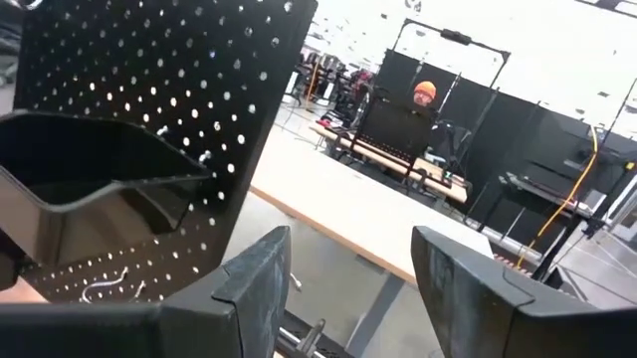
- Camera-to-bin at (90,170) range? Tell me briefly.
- About 24.8 centimetres from the camera.
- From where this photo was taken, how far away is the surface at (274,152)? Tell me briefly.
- Roughly 140.5 centimetres from the viewpoint.
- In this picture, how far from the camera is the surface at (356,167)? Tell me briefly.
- About 239.1 centimetres.
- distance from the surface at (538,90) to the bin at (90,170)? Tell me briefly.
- Around 418.6 centimetres, point to point.
